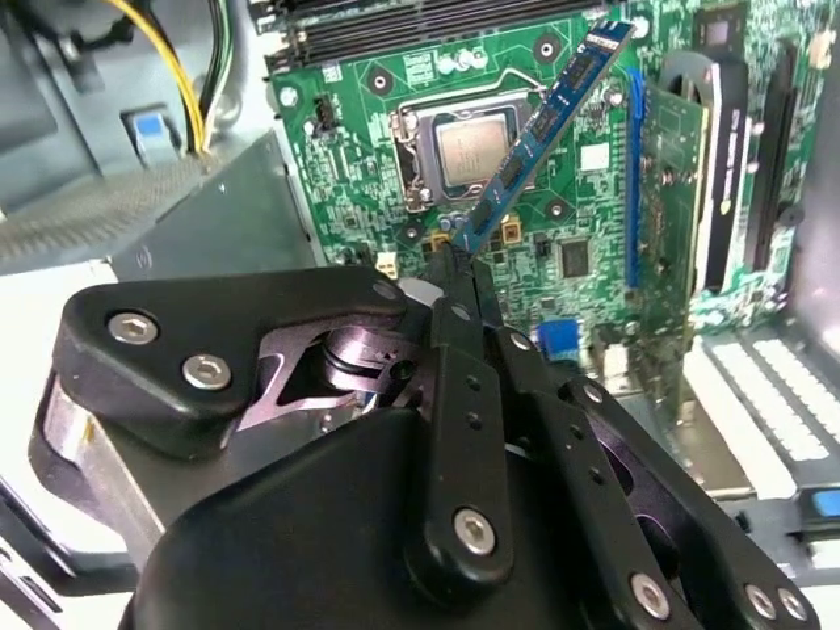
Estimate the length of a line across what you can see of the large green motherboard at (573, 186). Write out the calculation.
True size ≈ 24.8 cm
Edges: (299, 186), (801, 186)
Size in pixels = 801 - 299 = 502 px
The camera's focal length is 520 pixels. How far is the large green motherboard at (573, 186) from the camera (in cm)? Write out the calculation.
Depth = focal length · true size / size in pixels = 520 · 24.8 / 502 = 25.7 cm
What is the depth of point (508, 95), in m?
0.233
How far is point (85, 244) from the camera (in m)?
0.146
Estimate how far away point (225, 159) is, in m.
0.213
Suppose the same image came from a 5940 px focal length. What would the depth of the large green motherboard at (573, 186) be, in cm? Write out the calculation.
Depth = focal length · true size / size in pixels = 5940 · 24.8 / 502 = 293.5 cm
